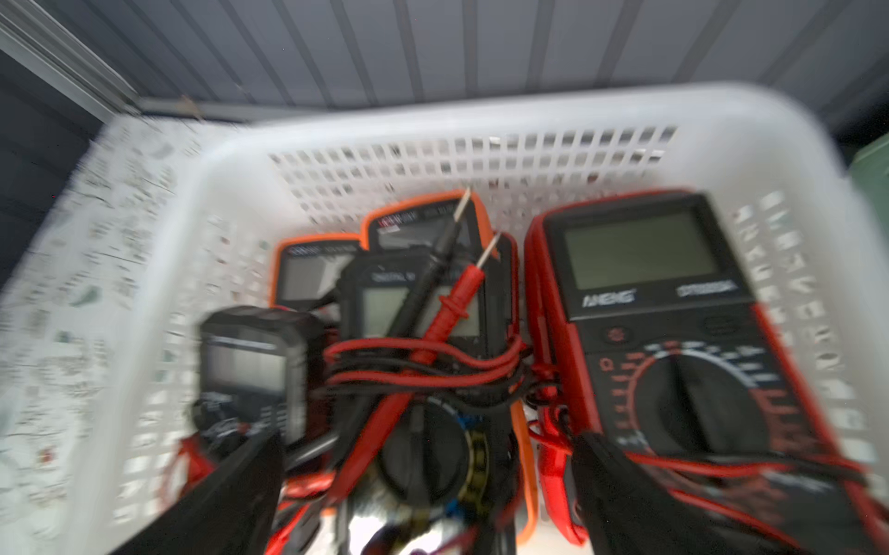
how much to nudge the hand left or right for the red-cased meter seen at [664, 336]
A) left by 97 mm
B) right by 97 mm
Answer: B) right by 97 mm
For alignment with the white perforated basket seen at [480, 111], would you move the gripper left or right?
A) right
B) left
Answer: A) right
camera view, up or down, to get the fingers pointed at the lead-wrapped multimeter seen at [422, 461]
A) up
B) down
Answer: B) down
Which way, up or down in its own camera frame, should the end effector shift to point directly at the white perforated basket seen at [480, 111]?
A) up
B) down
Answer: A) up
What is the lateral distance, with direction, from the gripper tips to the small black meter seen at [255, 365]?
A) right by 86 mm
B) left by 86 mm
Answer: B) left by 86 mm
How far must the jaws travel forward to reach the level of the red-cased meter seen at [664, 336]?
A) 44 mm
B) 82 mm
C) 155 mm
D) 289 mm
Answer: A) 44 mm
